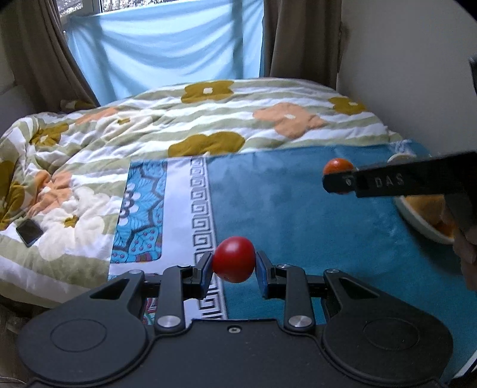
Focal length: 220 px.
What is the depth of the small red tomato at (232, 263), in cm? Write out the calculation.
Real size ≈ 3.0 cm
Edges: (227, 280), (242, 237)
Apparent size = √((242 - 227)² + (280 - 237)²) = 46 px
Distance = focal length · real size / apparent size = 220 · 3.0 / 46 = 14.3 cm
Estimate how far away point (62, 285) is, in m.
0.400
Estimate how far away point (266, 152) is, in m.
0.365
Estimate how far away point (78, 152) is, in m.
0.750
